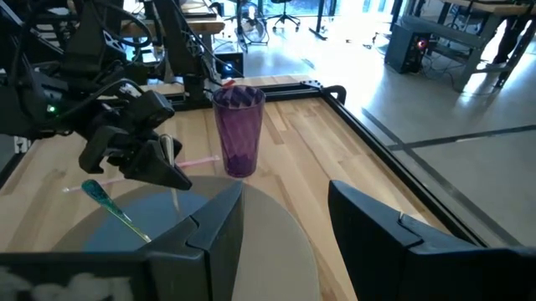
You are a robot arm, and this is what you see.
1. If a printer prints this photo starting from its top edge, which of the purple cup or the teal handle gets printed first?
The purple cup.
2. One person says the teal handle is left of the purple cup in the camera view; another says right. Which word did the correct person use: right or left?
Left.
3. If I nudge the purple cup away from the teal handle, which way does it travel in the photo, right or left?
Right.
